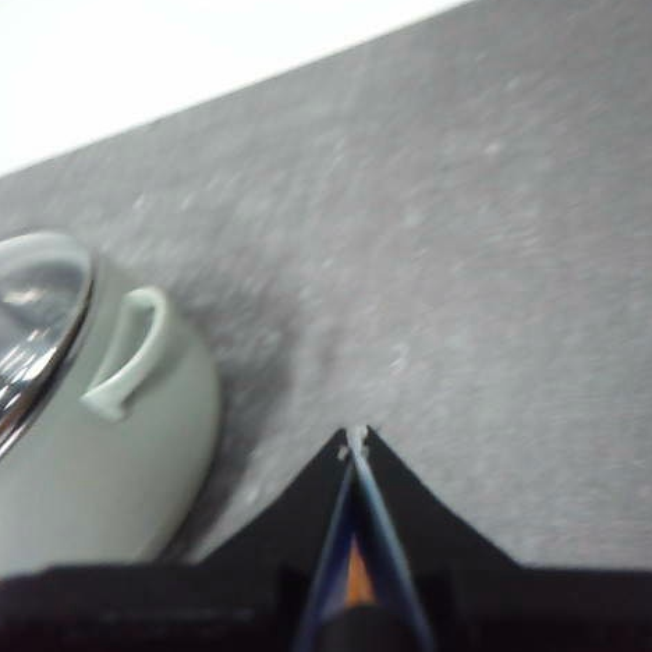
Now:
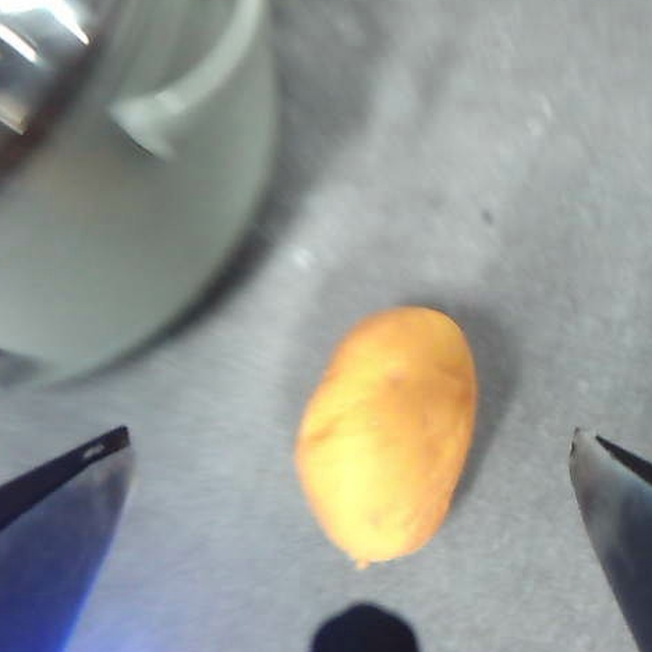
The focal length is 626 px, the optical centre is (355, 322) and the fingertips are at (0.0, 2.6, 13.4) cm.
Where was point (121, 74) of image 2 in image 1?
[85, 377]
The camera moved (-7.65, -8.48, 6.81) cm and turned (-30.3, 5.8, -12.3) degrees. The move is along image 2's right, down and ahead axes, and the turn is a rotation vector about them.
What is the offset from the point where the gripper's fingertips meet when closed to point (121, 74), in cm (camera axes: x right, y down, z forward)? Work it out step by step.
Same point in image 1: (85, 377)
Lens distortion: small
Corrected for the turn = (85, 377) rotated by (30.3, -5.8, 12.3) degrees = (-4, -61)
Parallax in y = -61 - 74 = -135 px
Pixels from centre = -61 - 322 = -383 px
Depth = (focal length × move down - pixels from centre × move ahead) / parallax = (626 × (-8.48) - (-383) × 6.81) / (-135) = (-5308.48 - (-2608.23)) / (-135) = -2700.25 / (-135) = 20.0 cm
Right of the camera = (x - centre x) × depth / focal length = (121 - 355) × 20.0 / 626 = -7.5 cm
Down from the camera = (y - centre y) × depth / focal length = (74 - 322) × 20.0 / 626 = -7.9 cm
Offset = (right, down, depth) - fingertips = (-7.5, -7.9, 20.0) - (0.0, 2.6, 13.4) = (-7.5, -10.5, 6.6) cm
Between the fingers? no
